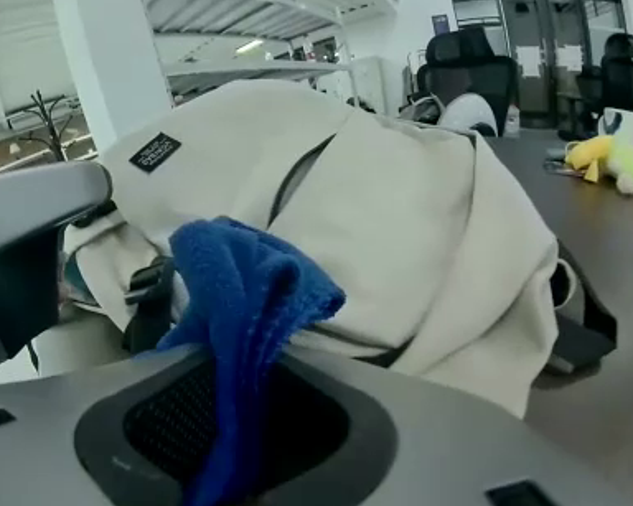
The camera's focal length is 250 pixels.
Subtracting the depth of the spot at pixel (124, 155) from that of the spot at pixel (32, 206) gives -10.9 centimetres.
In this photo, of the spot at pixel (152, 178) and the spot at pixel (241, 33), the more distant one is the spot at pixel (241, 33).
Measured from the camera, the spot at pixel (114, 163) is 16.1 centimetres away.
